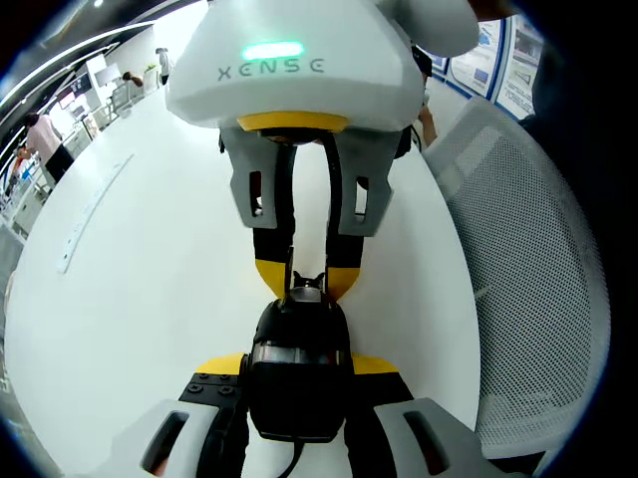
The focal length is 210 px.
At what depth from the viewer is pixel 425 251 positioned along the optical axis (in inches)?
7.74

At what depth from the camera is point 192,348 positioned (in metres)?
0.150

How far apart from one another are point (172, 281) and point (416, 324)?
23.4cm

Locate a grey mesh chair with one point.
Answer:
[528, 299]

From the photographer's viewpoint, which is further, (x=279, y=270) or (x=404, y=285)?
(x=404, y=285)

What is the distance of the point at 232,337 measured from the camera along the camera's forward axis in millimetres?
157

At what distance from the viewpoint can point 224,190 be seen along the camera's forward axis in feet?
0.788

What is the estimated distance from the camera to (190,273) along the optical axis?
0.607 feet

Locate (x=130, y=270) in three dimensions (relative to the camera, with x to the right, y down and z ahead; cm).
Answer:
(-21.2, 2.2, 18.4)

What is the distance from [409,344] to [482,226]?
0.193 metres

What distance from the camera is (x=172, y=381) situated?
0.132 m

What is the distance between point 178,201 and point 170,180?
6.3cm

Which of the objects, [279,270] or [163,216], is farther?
[163,216]

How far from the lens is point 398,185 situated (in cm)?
24.5

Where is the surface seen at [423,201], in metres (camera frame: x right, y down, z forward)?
(0.144, -0.063, 0.232)

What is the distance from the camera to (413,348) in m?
0.150

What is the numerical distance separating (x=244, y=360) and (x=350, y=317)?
0.101 metres

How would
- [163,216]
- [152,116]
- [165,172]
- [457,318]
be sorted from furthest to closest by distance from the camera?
[152,116] > [165,172] > [163,216] > [457,318]
